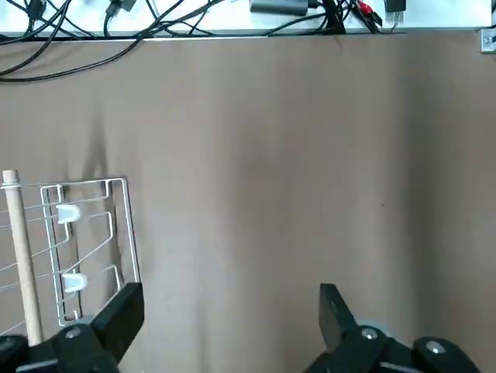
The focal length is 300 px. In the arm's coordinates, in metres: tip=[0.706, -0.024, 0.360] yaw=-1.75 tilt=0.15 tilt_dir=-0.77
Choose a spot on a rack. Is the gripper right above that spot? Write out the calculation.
Rack: at (85, 234)
Spot straight below the gripper: (230, 220)
Error right in the image ≈ -0.240 m
Error up in the image ≈ -0.022 m
Image right, in the arm's axes = (cos(yaw), sin(yaw)) = (cos(-1.75), sin(-1.75)) = (-0.178, -0.984)
Image up, in the arm's axes = (-sin(yaw), cos(yaw)) = (0.984, -0.178)
Move = error right × image right + error up × image up = -0.240 × (-0.178, -0.984) + (-0.022) × (0.984, -0.178) = (0.021, 0.240) m
Target = tip + move = (0.706, -0.024) + (0.021, 0.240) = (0.727, 0.216) m
Length of the move = √(0.021² + 0.240²) = 0.241 m
Lined up (within 0.02 m)? 0.241 ≥ 0.02, so no
